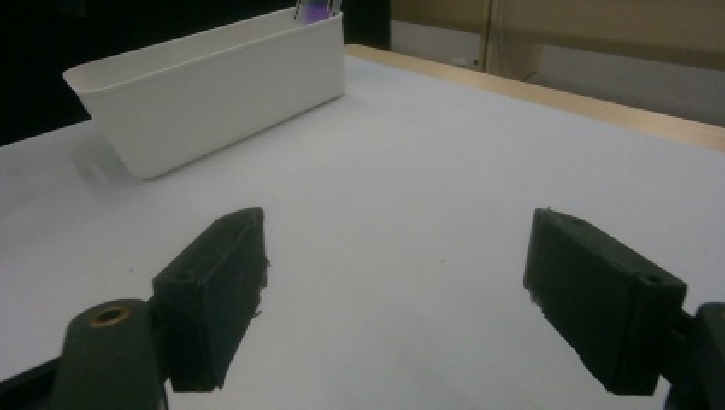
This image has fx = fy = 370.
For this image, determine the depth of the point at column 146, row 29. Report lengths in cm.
Roughly 66.8 cm
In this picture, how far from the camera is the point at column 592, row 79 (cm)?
Roughly 201.5 cm
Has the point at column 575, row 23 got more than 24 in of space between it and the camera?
Yes
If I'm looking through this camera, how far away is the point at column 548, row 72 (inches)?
Roughly 84.3 in
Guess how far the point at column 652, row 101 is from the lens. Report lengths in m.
Roughly 1.745 m
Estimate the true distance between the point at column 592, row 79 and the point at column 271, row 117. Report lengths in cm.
Roughly 219.8 cm
